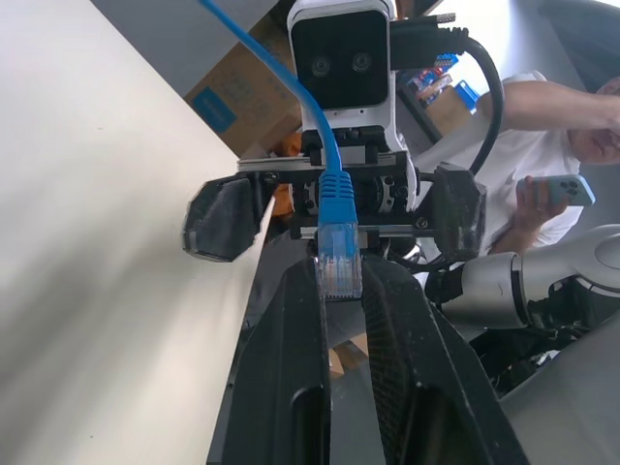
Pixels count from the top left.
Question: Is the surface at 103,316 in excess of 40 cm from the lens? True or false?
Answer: False.

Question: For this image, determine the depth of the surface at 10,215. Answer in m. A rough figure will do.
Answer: 0.22 m.

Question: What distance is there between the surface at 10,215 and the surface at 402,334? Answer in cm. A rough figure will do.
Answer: 25 cm.

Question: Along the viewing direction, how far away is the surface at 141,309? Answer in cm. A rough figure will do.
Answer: 26 cm.

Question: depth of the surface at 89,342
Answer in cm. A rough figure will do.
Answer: 21 cm.

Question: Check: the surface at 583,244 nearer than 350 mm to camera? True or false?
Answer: True.

